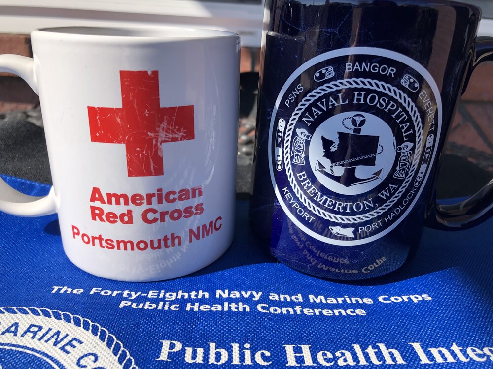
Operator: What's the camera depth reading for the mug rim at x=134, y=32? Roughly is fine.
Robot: approximately 24 cm
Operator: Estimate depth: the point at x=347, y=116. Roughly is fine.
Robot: approximately 19 cm
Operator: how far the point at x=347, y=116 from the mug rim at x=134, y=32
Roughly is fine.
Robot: approximately 10 cm
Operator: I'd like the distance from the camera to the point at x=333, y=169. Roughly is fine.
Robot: approximately 20 cm
